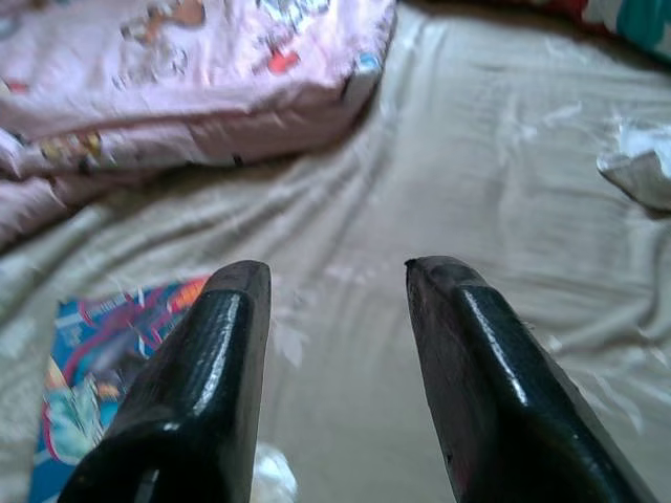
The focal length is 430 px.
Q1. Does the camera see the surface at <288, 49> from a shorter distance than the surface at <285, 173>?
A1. Nope.

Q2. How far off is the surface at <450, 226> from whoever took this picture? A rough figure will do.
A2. Roughly 478 millimetres.

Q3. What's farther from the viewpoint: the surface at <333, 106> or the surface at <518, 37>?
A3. The surface at <518, 37>.

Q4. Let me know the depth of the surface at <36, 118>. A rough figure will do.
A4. Roughly 528 millimetres.

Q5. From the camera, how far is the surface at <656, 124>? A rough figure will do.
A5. Roughly 570 millimetres.

